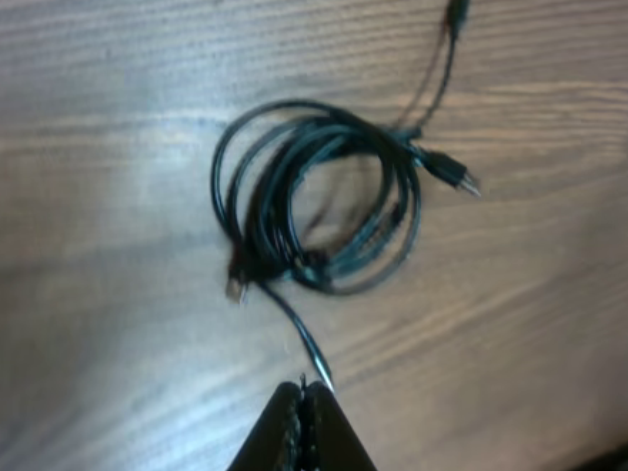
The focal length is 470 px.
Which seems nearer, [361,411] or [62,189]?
[62,189]

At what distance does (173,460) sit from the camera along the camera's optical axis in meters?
0.295

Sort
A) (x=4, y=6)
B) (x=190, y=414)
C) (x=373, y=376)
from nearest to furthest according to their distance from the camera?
(x=4, y=6)
(x=190, y=414)
(x=373, y=376)

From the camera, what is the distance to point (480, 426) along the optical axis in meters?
0.398

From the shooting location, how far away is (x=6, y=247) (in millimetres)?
243

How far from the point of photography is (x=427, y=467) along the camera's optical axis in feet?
1.248

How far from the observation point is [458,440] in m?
0.390

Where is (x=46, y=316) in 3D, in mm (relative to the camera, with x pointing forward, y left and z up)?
(254, 149, -45)

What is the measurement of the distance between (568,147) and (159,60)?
0.330 meters

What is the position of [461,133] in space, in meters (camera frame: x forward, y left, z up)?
(0.346, -0.109, 0.076)

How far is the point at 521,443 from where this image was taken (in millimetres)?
421

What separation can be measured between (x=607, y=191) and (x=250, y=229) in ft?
1.089

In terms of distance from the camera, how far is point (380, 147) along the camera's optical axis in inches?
11.78

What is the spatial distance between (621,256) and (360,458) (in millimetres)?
473

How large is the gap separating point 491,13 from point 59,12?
0.286m

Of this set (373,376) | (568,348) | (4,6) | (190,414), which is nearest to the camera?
(4,6)

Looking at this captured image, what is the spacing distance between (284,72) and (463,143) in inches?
5.76

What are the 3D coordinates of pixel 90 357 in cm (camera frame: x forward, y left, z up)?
(26.6, 13.0, -7.1)

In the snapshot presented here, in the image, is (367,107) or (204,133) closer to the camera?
(204,133)

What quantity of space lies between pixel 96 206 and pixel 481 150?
0.273 metres

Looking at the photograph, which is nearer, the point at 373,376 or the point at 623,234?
the point at 373,376

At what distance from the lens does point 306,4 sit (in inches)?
11.29

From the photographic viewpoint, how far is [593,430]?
0.460 meters
